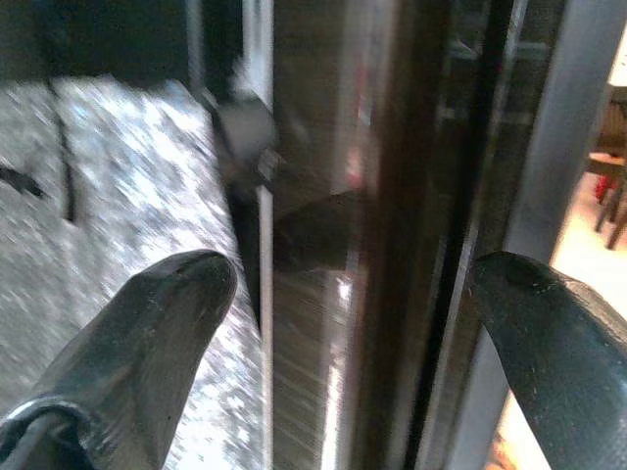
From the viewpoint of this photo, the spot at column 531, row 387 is 0.073 metres away.
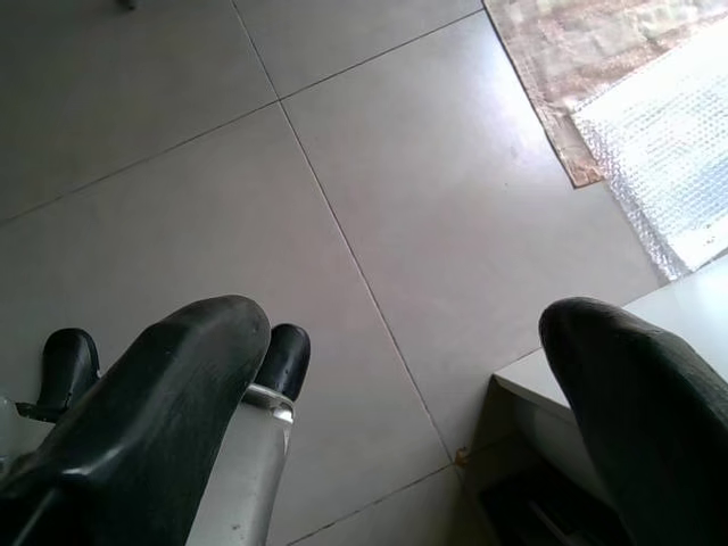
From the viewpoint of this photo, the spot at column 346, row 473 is 0.648 metres away.
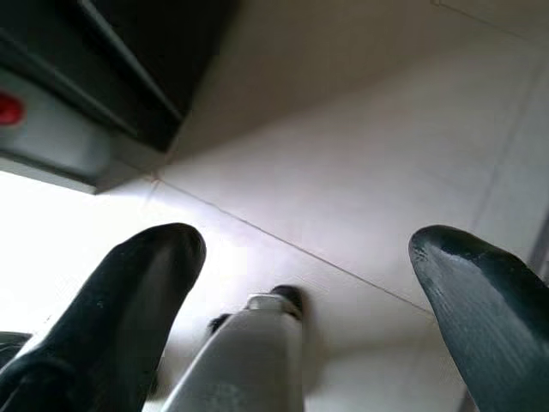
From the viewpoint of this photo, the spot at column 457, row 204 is 0.665 metres away.
